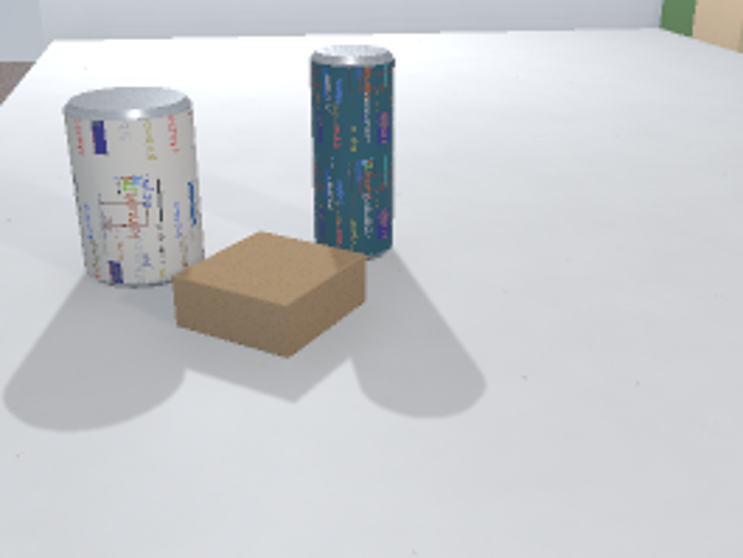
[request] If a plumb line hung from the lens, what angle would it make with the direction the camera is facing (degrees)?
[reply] 66°
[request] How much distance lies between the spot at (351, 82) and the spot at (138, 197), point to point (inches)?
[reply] 6 in
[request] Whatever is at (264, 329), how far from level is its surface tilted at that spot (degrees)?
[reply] 90°
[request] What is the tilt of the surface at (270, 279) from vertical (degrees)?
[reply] 90°
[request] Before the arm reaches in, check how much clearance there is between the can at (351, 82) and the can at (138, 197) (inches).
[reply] 3 in
